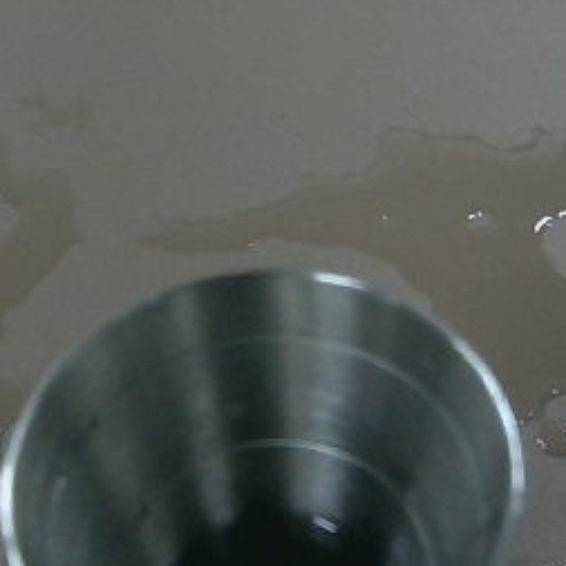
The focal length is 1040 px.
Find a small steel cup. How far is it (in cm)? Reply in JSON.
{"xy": [265, 482], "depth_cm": 12.6}
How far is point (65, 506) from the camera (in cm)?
10.4
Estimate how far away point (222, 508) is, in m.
0.13
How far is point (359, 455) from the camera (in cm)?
12.1
